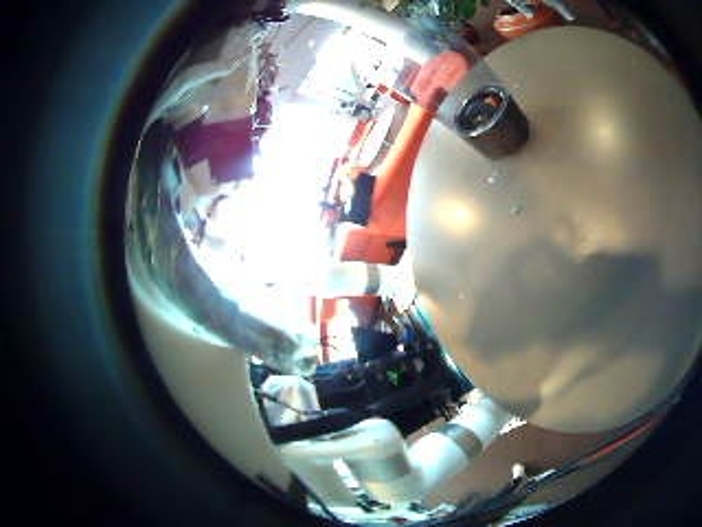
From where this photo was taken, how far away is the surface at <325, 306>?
225.2 centimetres
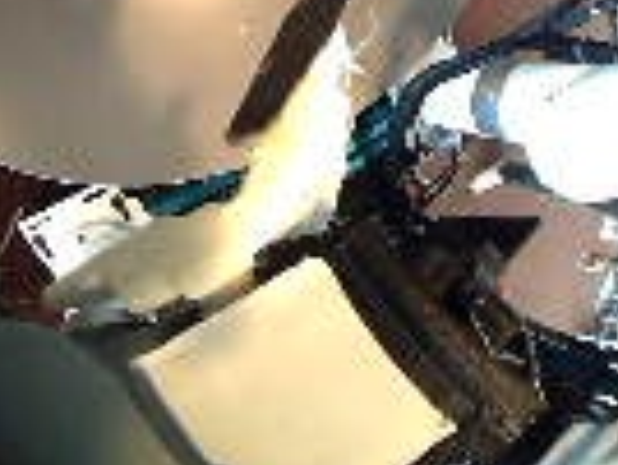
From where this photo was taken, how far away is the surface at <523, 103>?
29.0 centimetres
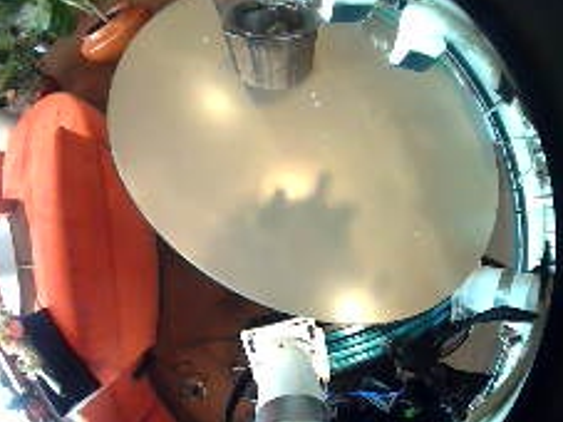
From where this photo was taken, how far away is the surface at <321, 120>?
25.2 centimetres
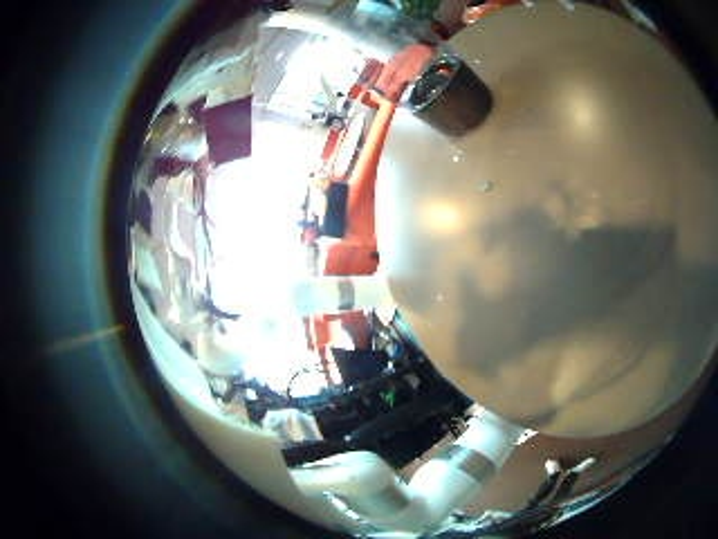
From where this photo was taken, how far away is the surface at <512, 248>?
18.9 centimetres
